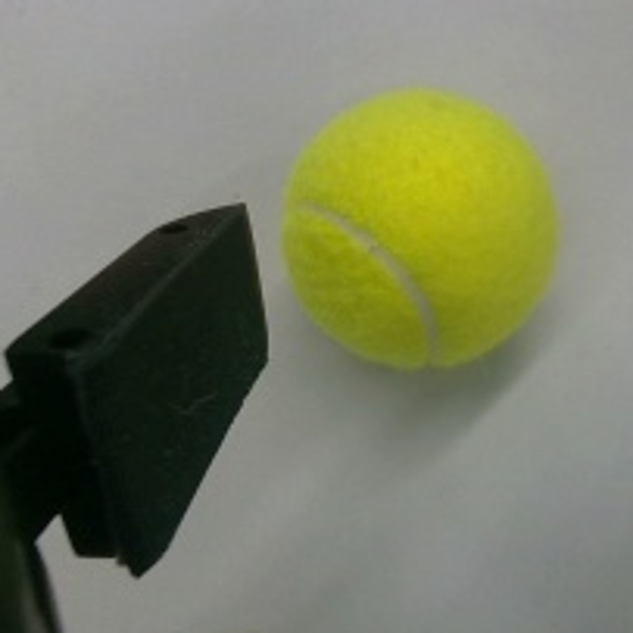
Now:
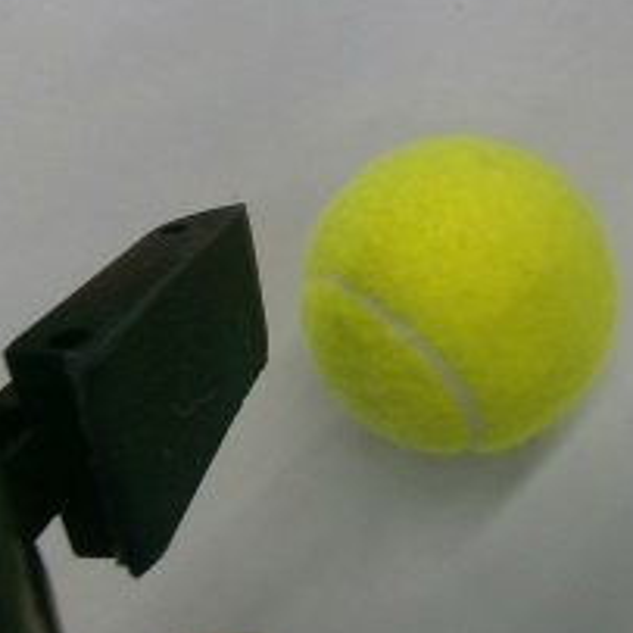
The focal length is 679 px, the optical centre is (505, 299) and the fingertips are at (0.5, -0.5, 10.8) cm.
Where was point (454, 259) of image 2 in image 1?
[409, 179]
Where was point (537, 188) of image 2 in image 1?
[482, 126]
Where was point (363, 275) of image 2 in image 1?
[333, 198]
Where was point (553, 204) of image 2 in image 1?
[495, 138]
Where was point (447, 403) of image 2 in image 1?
[406, 306]
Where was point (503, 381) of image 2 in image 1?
[455, 286]
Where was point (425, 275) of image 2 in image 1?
[384, 194]
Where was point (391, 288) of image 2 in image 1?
[355, 206]
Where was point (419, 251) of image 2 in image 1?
[379, 174]
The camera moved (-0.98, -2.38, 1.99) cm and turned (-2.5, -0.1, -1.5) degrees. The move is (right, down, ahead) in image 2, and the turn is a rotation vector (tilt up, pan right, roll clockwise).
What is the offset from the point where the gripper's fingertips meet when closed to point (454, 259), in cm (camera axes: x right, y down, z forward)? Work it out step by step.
Match in image 1: (409, 179)
Lens distortion: small
Corrected for the turn = (409, 179) rotated by (2.5, 0.1, 1.5) degrees = (413, 146)
Disparity in y = 146 - 259 = -113 px
Pixels from centre = 146 - 299 = -153 px
Depth = (focal length * move down - pixels from centre * move ahead) / disparity = (679 * (-2.38) - (-153) * 1.99) / (-113) = (-1616.02 - (-304.47)) / (-113) = -1311.55 / (-113) = 11.6 cm
Right of the camera = (x - centre x) * depth / focal length = (454 - 505) * 11.6 / 679 = -0.9 cm
Down from the camera = (y - centre y) * depth / focal length = (259 - 299) * 11.6 / 679 = -0.7 cm
Offset = (right, down, depth) - fingertips = (-0.9, -0.7, 11.6) - (0.5, -0.5, 10.8) = (-1.4, -0.2, 0.8) cm
Between the fingers? maybe
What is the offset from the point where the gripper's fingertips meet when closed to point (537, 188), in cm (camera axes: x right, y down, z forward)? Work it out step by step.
Match in image 1: (482, 126)
Lens distortion: small
Corrected for the turn = (482, 126) rotated by (2.5, 0.1, 1.5) degrees = (488, 94)
Disparity in y = 94 - 188 = -94 px
Pixels from centre = 94 - 299 = -205 px
Depth = (focal length * move down - pixels from centre * move ahead) / disparity = (679 * (-2.38) - (-205) * 1.99) / (-94) = (-1616.02 - (-407.95)) / (-94) = -1208.07 / (-94) = 12.9 cm
Right of the camera = (x - centre x) * depth / focal length = (537 - 505) * 12.9 / 679 = 0.6 cm
Down from the camera = (y - centre y) * depth / focal length = (188 - 299) * 12.9 / 679 = -2.1 cm
Offset = (right, down, depth) - fingertips = (0.6, -2.1, 12.9) - (0.5, -0.5, 10.8) = (0.1, -1.6, 2.1) cm
Between the fingers? no
